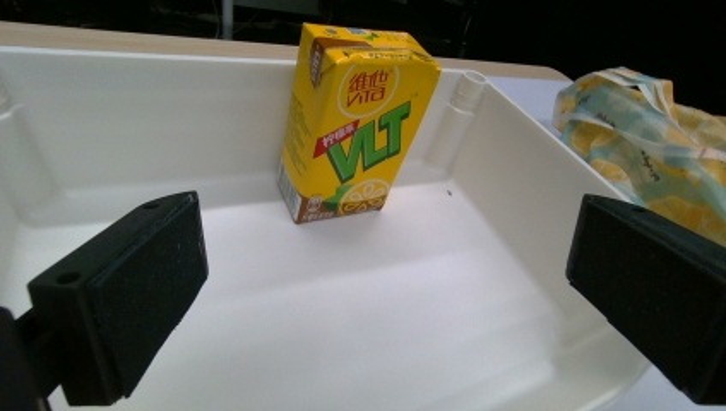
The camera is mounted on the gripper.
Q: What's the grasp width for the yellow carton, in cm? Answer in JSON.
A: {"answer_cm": 7}
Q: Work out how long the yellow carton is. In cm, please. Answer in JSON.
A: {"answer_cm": 11}
